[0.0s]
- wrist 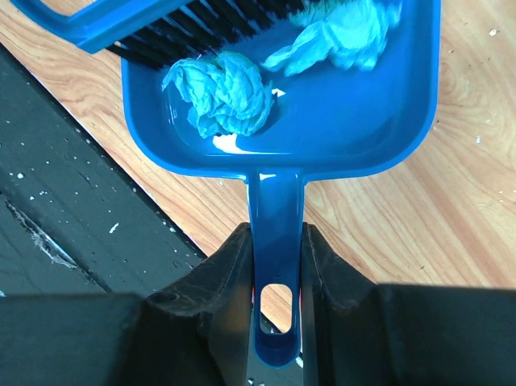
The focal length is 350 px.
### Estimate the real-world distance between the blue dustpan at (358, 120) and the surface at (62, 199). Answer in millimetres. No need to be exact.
177

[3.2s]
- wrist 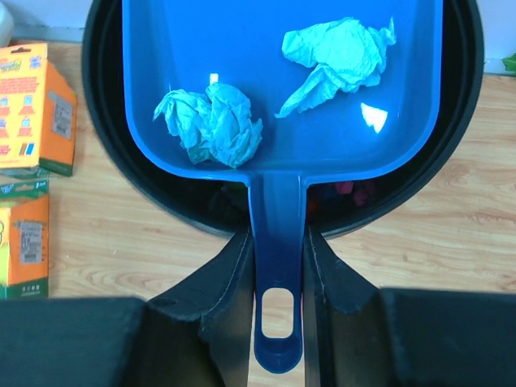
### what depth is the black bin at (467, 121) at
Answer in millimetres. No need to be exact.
184

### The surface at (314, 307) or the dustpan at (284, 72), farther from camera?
dustpan at (284, 72)

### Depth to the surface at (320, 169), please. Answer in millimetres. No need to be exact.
134

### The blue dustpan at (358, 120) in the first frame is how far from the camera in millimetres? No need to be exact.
139

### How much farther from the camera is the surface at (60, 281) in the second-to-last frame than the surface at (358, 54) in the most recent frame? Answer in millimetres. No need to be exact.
90

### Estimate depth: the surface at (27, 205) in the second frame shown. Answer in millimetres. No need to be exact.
448

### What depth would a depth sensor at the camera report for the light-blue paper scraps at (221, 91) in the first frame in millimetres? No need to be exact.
129

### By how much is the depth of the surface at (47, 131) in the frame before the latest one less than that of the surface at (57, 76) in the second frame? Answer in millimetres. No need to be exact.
267

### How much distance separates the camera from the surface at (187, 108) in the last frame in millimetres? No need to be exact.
141

